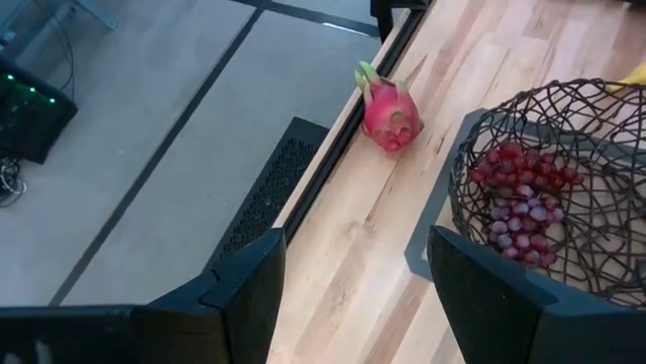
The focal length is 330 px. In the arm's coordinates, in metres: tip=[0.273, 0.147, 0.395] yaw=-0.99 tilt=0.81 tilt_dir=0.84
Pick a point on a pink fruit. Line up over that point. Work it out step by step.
Pink fruit: pixel (391, 125)
Going straight down, the gripper lands at: (408, 312)
Error right in the image ≈ 0.004 m
Error up in the image ≈ 0.264 m
Image right, in the arm's axes = (cos(yaw), sin(yaw)) = (cos(-0.99), sin(-0.99)) = (0.549, -0.836)
Image up, in the arm's axes = (-sin(yaw), cos(yaw)) = (0.836, 0.549)
Move = error right * image right + error up * image up = 0.004 * (0.549, -0.836) + 0.264 * (0.836, 0.549) = (0.223, 0.142) m
Target = tip + move = (0.273, 0.147) + (0.223, 0.142) = (0.496, 0.289) m
Length of the move = sqrt(0.223^2 + 0.142^2) = 0.264 m
Lined up to begin with (within 0.02 m)? 0.264 >= 0.02, so no
